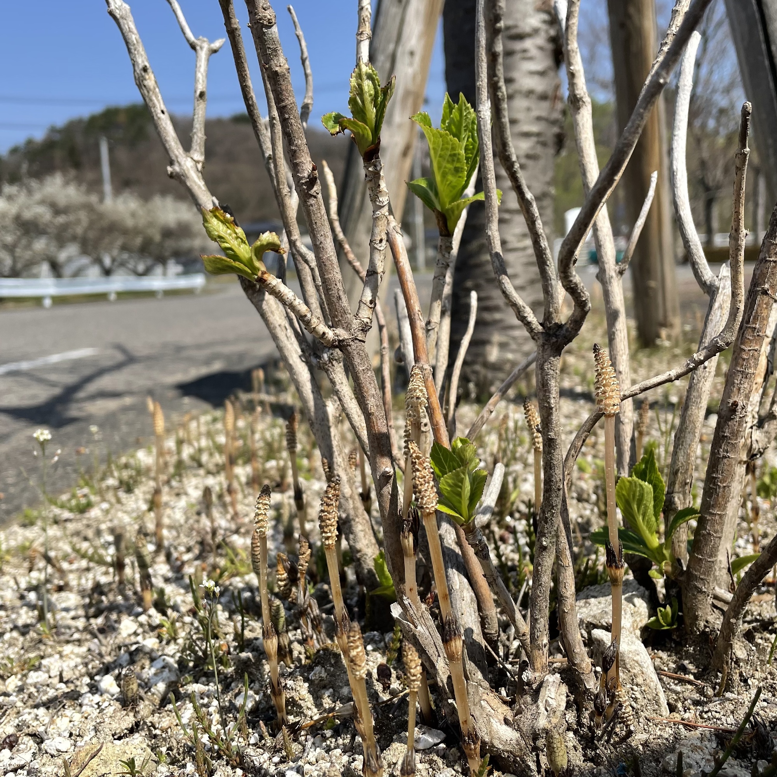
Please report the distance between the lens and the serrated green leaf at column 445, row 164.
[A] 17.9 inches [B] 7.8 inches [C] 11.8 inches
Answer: A
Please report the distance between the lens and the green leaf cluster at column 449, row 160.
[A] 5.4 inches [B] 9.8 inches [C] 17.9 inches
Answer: C
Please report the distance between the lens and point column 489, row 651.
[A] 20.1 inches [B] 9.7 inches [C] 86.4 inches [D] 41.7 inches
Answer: A
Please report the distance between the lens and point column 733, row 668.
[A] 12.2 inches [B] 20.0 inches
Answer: B
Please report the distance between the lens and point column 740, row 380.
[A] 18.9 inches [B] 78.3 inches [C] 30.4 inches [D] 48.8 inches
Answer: A
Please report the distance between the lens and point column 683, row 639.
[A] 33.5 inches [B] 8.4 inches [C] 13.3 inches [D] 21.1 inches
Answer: D
